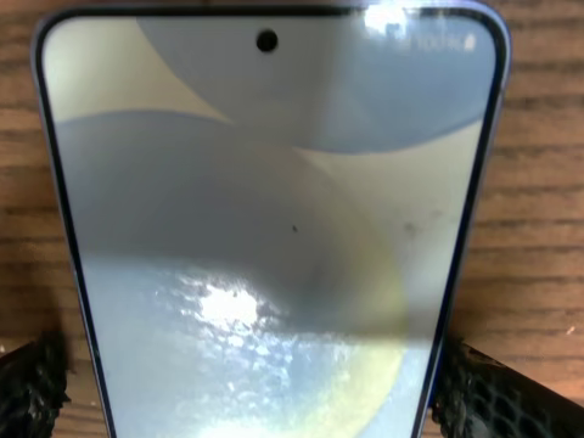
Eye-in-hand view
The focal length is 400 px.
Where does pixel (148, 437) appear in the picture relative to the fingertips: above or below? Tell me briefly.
Pixel (148, 437) appears below the fingertips in the picture.
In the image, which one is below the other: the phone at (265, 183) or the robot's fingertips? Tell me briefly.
In the image, the robot's fingertips are below the phone at (265, 183).
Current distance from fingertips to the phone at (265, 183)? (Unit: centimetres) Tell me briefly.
I estimate 4.5 centimetres.
